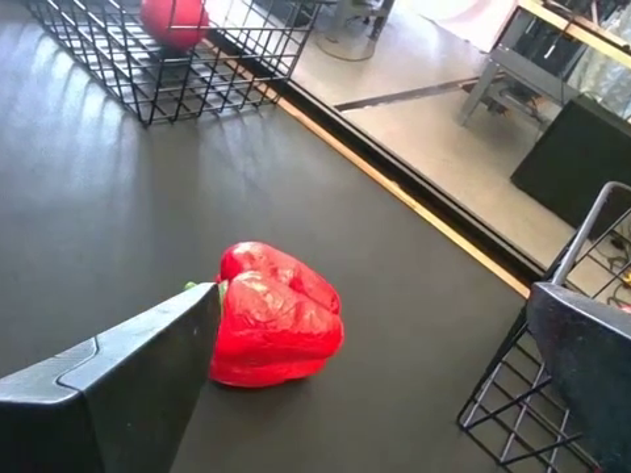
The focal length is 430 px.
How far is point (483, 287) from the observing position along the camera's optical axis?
14.73 inches

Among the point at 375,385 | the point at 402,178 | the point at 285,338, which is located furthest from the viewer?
the point at 402,178

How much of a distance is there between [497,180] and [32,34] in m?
2.36

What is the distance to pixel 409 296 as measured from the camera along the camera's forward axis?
33.8 centimetres

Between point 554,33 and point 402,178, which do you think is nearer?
point 402,178

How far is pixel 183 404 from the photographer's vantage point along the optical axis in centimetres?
8.9

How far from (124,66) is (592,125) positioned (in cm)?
233.5

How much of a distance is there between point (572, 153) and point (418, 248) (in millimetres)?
2243

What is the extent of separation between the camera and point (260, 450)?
222 millimetres

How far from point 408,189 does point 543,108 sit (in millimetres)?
2875

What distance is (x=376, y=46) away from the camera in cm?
325.8

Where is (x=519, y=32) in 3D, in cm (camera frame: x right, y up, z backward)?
(125.9, 125.8, -252.5)

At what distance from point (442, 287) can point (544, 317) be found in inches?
10.57

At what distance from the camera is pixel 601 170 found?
2121mm

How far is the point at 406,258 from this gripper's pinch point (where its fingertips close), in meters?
0.27

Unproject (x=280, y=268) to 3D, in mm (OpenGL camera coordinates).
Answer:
(-18, -17, -227)

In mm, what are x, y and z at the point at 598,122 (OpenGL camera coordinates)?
(1443, 580, -2059)

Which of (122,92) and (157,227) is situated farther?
(122,92)

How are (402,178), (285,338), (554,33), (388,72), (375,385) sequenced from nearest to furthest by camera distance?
(285,338), (375,385), (402,178), (554,33), (388,72)

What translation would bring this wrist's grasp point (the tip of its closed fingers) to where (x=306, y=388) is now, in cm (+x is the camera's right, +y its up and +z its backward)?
(-2.3, -7.2, -14.6)

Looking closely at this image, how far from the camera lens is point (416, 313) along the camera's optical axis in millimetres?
326

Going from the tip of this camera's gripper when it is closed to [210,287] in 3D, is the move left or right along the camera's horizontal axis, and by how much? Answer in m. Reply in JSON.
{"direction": "left", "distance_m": 0.043}

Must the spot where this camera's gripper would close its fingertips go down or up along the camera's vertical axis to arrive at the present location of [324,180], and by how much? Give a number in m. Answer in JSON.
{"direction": "up", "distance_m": 0.072}

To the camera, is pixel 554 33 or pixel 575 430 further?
pixel 554 33

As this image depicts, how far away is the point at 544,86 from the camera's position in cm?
241.3

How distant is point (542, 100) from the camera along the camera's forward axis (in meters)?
2.77

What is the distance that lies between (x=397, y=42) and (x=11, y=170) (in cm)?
368.4
